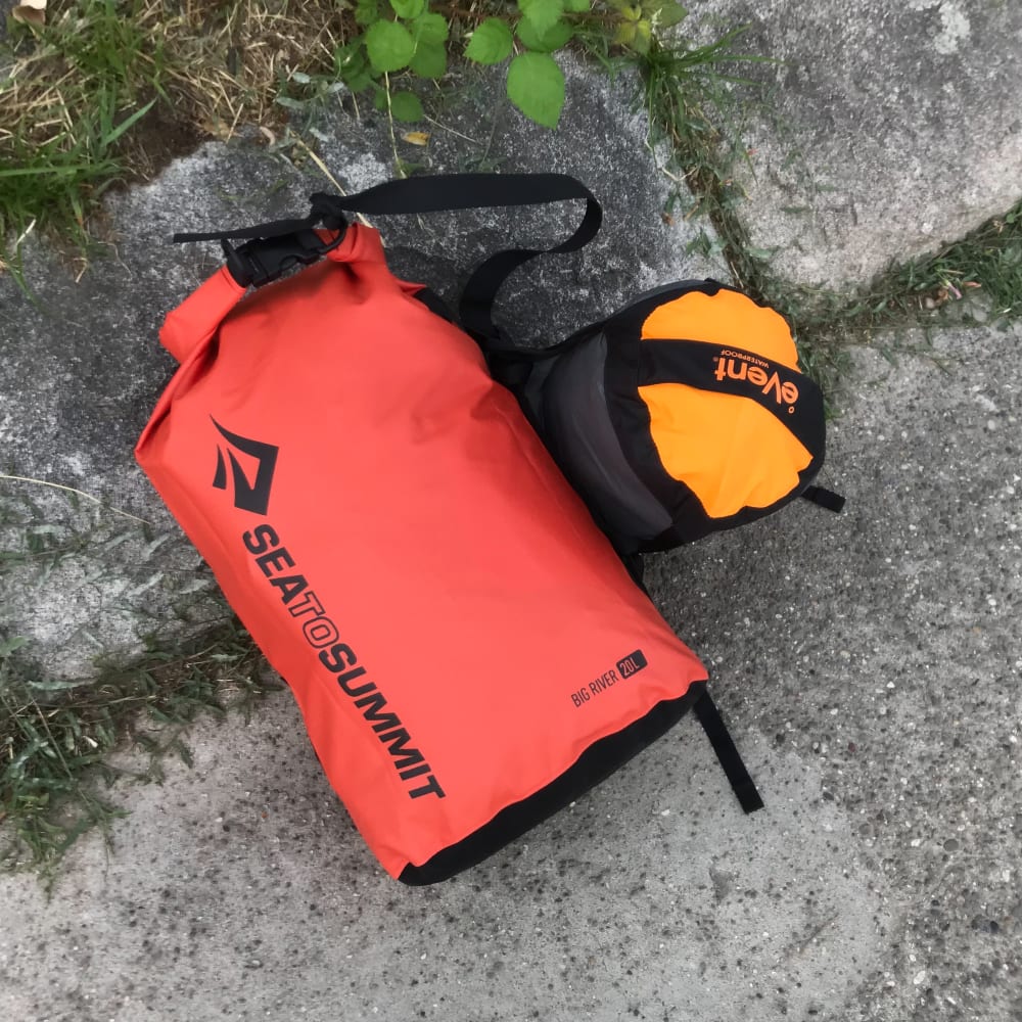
- width (the orange stuff sack seen at (x=407, y=557)): 8.7 inches.
- the orange stuff sack seen at (x=407, y=557) / the black buckle larger: The orange stuff sack.
- the orange stuff sack seen at (x=407, y=557) camera depth: 28.2 inches.
